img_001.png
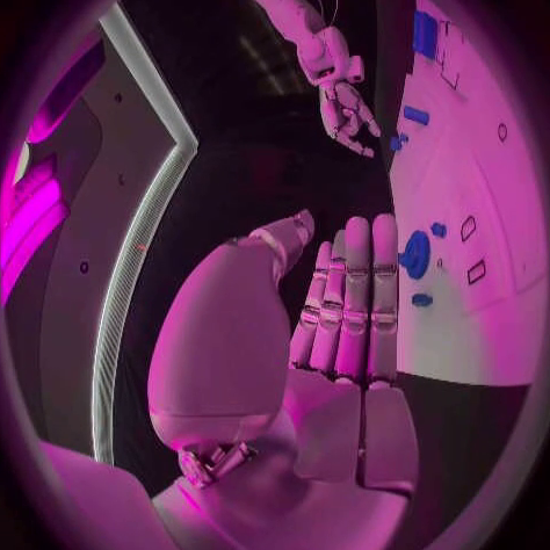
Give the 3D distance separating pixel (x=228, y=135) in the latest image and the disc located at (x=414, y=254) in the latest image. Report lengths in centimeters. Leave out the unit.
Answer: 158.9
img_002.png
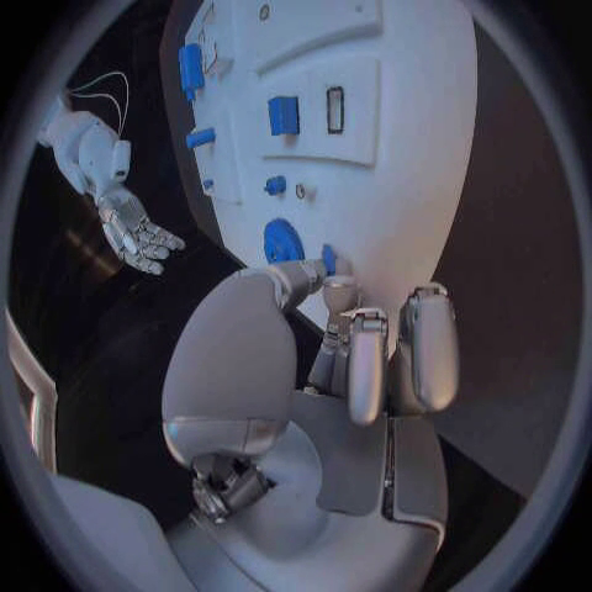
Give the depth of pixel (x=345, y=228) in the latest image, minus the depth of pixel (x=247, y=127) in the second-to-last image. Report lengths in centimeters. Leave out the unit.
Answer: -102.8
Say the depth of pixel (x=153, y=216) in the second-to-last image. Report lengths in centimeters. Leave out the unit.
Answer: 104.7
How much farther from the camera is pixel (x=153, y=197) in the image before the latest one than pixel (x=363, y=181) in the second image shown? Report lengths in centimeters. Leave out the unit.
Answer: 93.3
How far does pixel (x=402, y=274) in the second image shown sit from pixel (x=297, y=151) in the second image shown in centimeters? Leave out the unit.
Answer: 11.3
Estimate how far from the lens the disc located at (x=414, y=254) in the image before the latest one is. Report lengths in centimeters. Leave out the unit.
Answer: 17.8
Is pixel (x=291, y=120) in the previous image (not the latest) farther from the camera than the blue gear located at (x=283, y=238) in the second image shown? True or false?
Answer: True
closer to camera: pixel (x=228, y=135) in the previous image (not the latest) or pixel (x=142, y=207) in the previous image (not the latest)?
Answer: pixel (x=142, y=207) in the previous image (not the latest)
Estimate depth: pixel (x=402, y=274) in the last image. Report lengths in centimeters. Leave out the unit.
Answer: 11.0
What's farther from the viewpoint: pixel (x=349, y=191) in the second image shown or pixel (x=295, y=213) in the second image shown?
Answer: pixel (x=295, y=213) in the second image shown
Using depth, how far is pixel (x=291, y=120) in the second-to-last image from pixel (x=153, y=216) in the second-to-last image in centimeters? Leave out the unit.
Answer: 130.2
